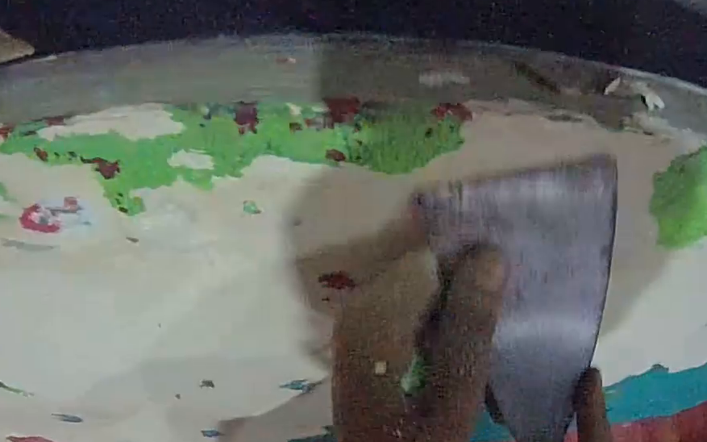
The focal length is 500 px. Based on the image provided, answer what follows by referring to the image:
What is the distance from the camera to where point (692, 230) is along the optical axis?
8.03 inches

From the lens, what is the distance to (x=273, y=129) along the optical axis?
0.142 m

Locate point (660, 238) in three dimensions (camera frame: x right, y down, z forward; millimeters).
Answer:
(147, 4, 205)

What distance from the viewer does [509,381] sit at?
0.181m

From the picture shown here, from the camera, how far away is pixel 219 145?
0.145 meters

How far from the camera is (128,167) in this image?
0.148 metres

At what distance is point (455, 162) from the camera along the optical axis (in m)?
0.158

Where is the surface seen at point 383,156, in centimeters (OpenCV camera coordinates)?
(0.9, -2.0, 15.4)

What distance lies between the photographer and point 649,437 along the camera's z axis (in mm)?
1315

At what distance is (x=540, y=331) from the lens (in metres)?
0.175

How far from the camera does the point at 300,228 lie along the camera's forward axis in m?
0.180
